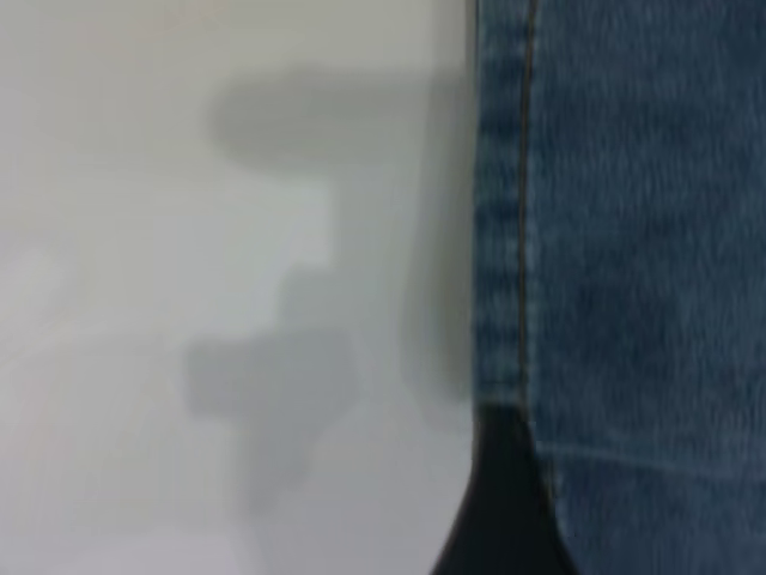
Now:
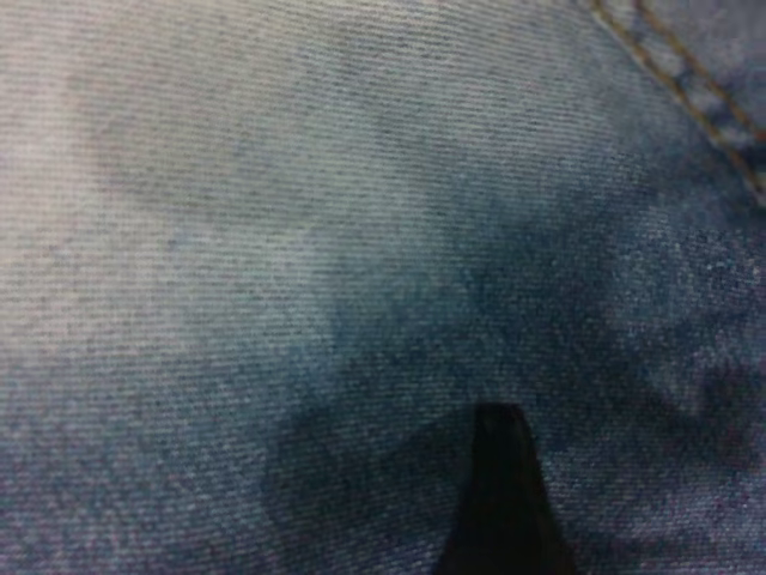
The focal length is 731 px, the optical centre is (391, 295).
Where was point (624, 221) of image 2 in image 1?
out of view
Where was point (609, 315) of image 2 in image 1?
out of view
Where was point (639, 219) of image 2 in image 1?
out of view
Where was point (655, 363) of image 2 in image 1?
out of view
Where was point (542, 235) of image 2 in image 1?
out of view
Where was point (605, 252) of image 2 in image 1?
out of view
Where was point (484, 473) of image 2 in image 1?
on the gripper
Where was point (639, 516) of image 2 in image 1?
out of view
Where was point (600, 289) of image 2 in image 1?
out of view
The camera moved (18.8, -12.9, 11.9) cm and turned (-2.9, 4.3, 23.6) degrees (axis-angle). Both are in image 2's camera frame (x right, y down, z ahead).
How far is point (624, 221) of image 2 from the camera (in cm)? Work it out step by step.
Same point in image 1: out of view, so can't triangulate
Depth ≈ 13.1 cm
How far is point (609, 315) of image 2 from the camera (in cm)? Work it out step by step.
Same point in image 1: out of view, so can't triangulate
Depth ≈ 12.7 cm
